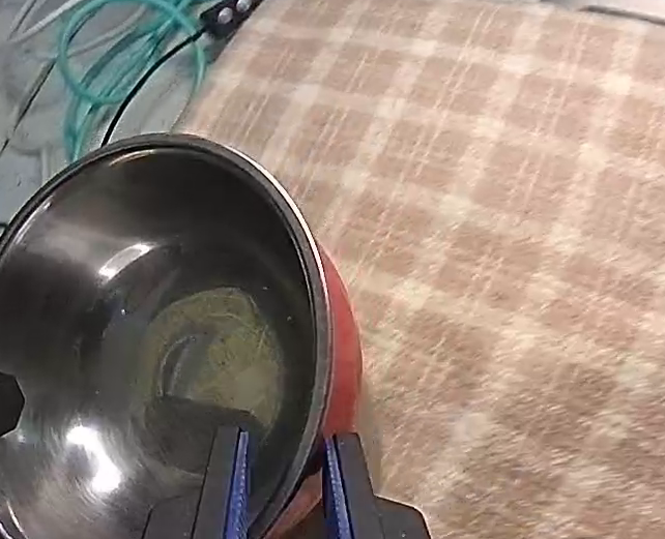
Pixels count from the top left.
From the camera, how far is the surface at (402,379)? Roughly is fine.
It's about 9 in away.

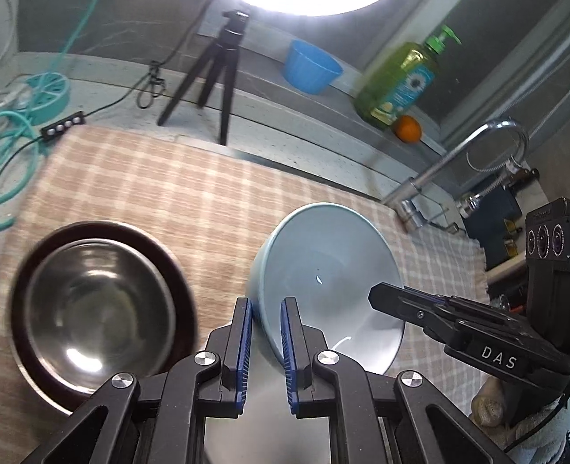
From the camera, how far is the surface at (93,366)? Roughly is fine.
It's about 6 in away.

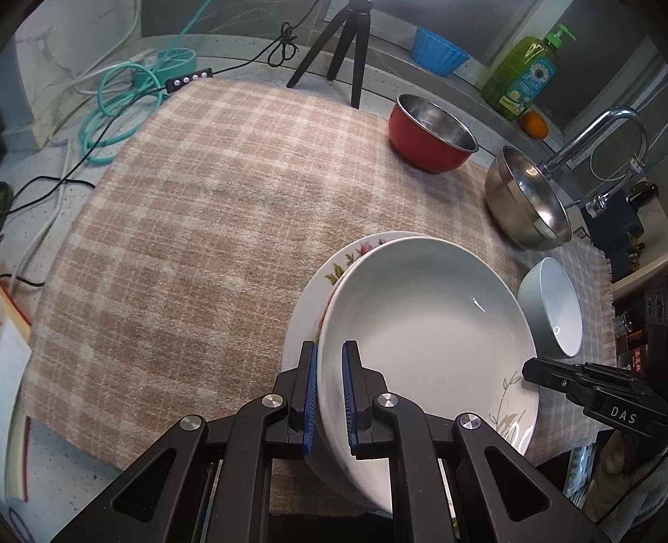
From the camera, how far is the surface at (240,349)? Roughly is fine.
It's about 6 in away.

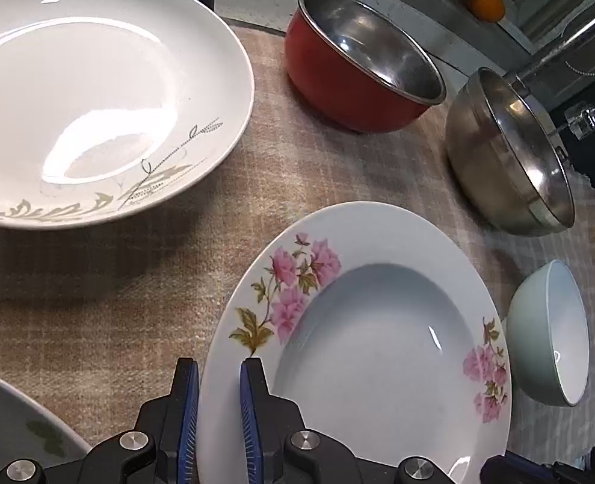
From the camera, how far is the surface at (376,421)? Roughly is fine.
It's about 6 in away.

